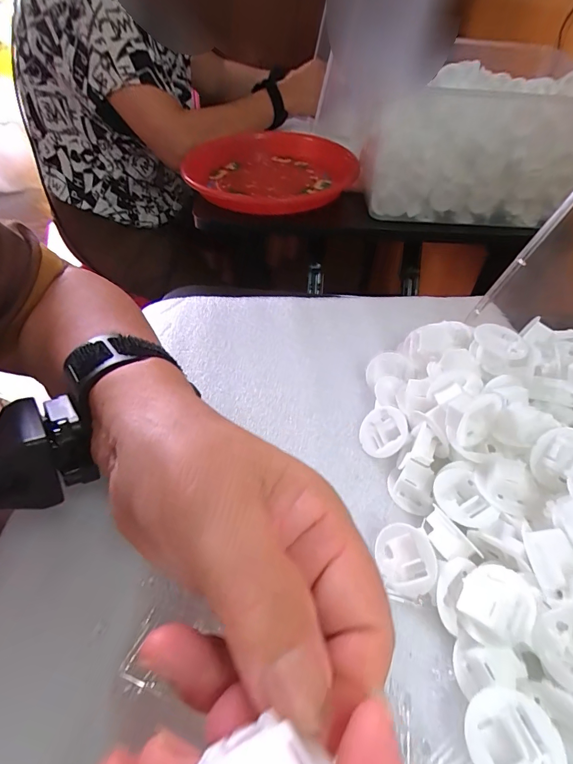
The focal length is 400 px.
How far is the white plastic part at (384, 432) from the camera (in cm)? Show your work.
Edge pixels: (383, 406), (383, 458)
True size ≈ 3.4 cm
Apparent size = 458 - 406 = 52 px
Depth = focal length * true size / apparent size = 400 * 3.4 / 52 = 26.2 cm
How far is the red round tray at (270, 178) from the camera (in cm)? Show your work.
Edge pixels: (181, 173), (359, 173)
True size ≈ 24.9 cm
Apparent size = 359 - 181 = 178 px
Depth = focal length * true size / apparent size = 400 * 24.9 / 178 = 56.0 cm
